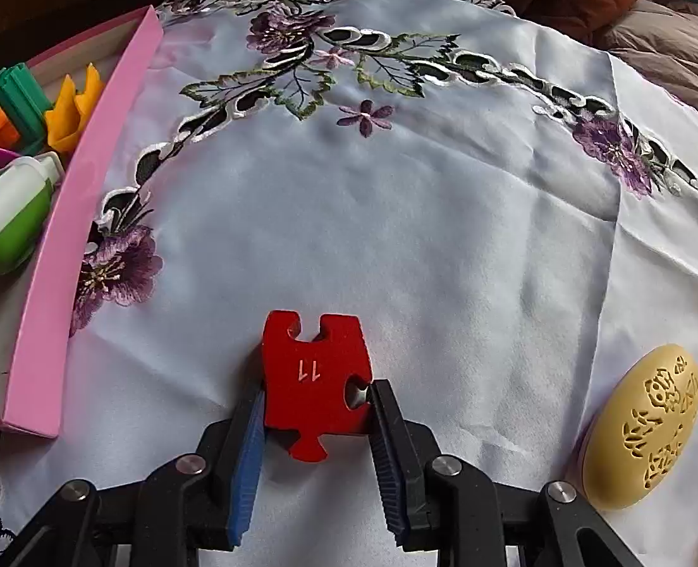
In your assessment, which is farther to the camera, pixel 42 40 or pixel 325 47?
pixel 42 40

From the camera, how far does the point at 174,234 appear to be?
14.8 centimetres

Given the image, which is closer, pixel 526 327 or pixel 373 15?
pixel 526 327

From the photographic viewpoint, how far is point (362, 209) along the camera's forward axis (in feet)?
0.508

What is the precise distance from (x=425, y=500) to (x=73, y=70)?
1.232ft

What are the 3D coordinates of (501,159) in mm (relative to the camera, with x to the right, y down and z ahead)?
(74, -59, 171)

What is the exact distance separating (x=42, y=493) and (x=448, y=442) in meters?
0.152

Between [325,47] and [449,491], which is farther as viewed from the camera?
[325,47]

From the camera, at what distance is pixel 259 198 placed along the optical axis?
0.156 meters

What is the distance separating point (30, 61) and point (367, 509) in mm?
402

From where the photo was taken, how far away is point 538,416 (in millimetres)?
119

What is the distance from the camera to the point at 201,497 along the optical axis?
68 millimetres

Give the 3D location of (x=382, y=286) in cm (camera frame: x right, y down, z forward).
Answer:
(1.2, 0.1, 14.1)

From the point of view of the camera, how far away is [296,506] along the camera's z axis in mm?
106

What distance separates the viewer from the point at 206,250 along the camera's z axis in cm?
14.5

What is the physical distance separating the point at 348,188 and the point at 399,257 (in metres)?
0.038

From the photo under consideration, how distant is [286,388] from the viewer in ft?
0.358

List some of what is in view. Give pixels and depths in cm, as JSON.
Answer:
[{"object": "pink box", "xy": [91, 201], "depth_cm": 14.9}, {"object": "embroidered cloth", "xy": [382, 201], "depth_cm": 15.7}]
